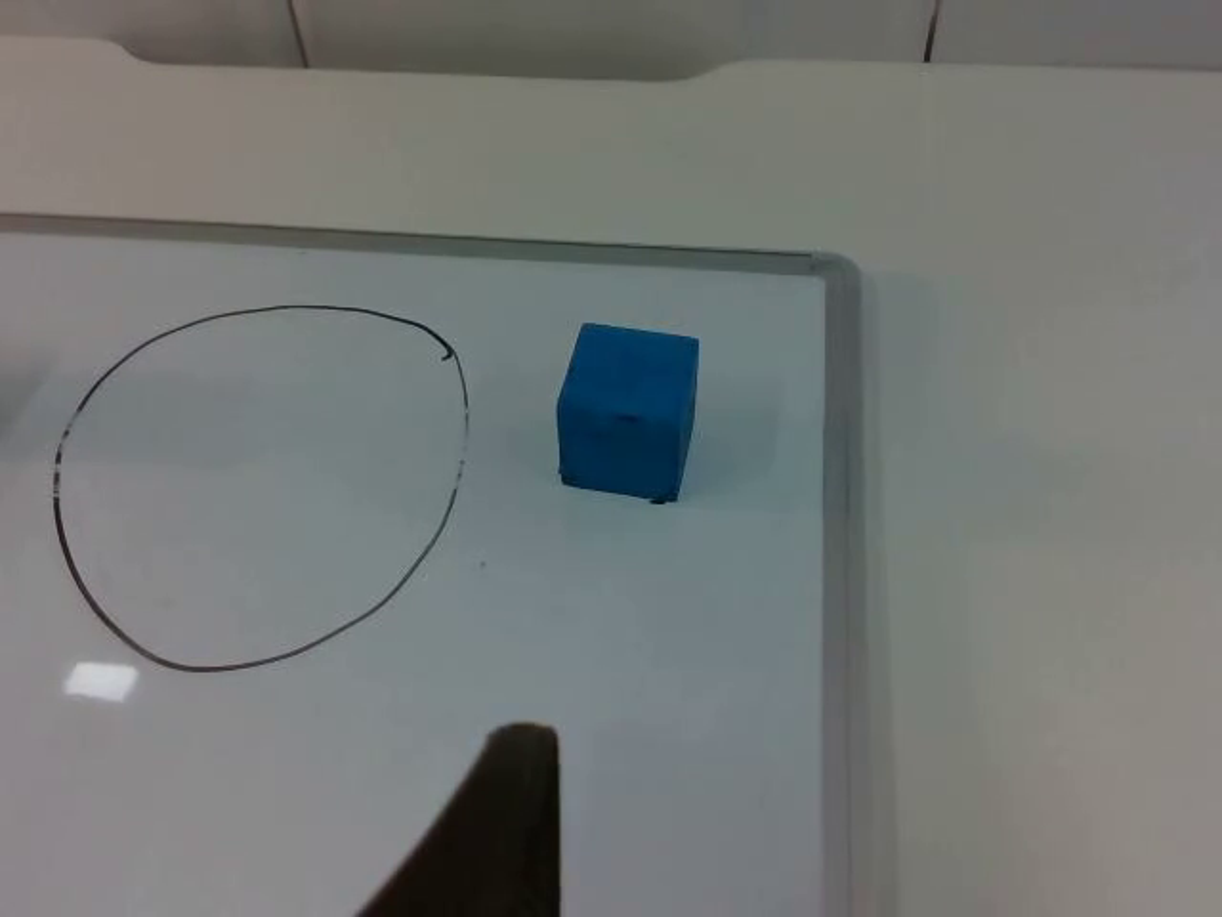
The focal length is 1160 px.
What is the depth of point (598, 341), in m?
0.471
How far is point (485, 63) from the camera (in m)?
0.769
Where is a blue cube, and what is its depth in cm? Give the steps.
Pixel: (629, 409)
Edge pixels: (614, 493), (638, 329)
Span in the image = sqrt((638 - 614)^2 + (493 - 329)^2) = 166 px
Actual span ≈ 6.8 cm
Distance from the camera = focal length * actual span / span in the image = 1160 * 6.8 / 166 = 47.5 cm
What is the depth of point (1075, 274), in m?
0.580
